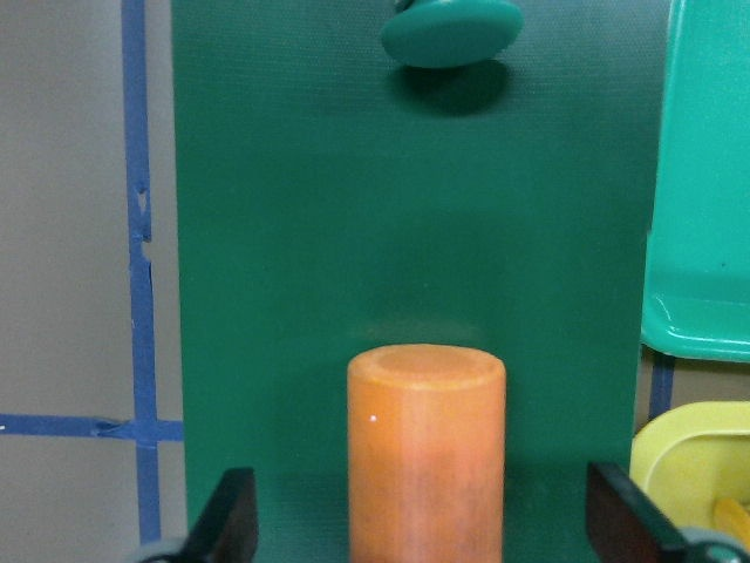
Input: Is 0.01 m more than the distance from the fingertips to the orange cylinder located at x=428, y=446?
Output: Nope.
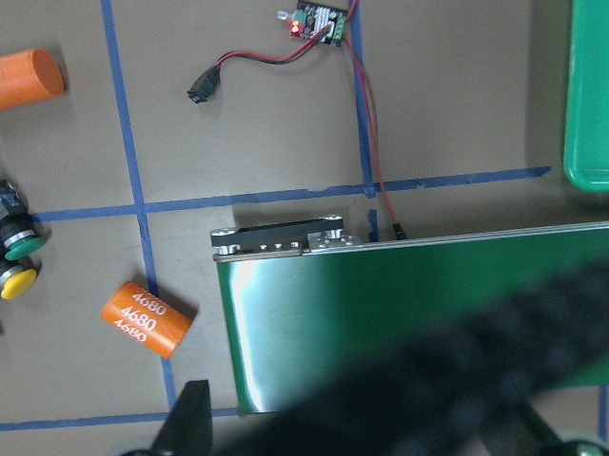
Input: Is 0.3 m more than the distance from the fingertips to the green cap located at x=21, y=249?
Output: Nope.
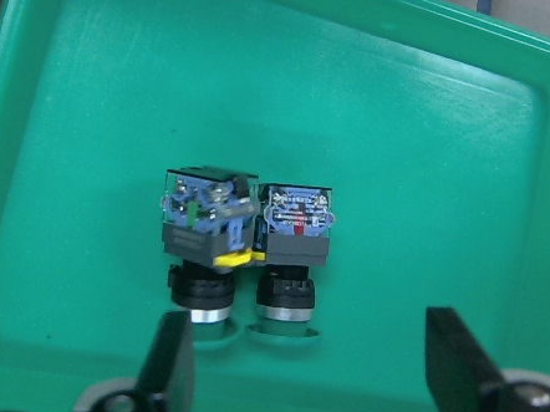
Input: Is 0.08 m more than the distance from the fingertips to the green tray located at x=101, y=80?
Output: Nope.
